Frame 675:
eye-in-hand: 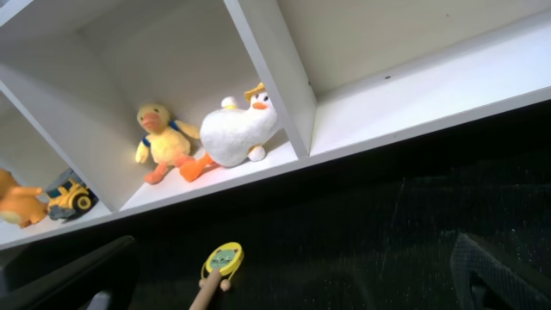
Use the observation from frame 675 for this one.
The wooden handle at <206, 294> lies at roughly 31 cm from the camera.
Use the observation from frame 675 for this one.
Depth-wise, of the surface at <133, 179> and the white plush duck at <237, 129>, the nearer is the white plush duck at <237, 129>.
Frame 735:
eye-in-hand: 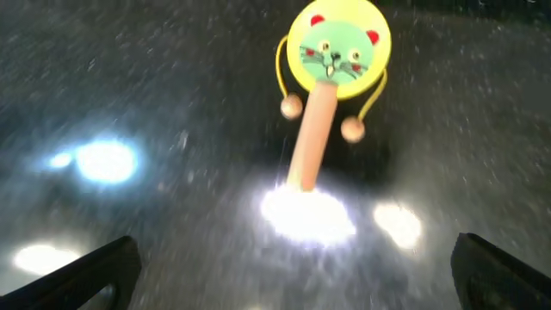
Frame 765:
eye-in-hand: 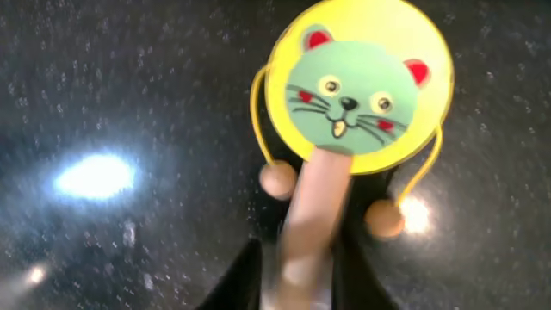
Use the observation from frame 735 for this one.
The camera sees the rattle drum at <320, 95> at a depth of 13 cm.
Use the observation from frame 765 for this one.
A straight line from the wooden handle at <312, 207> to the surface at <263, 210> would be 2 cm long.
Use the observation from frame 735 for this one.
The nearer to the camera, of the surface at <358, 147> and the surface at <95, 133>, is the surface at <358, 147>.
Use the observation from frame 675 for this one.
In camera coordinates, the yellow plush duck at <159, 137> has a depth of 46 cm.
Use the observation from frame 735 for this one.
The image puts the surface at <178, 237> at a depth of 18 cm.
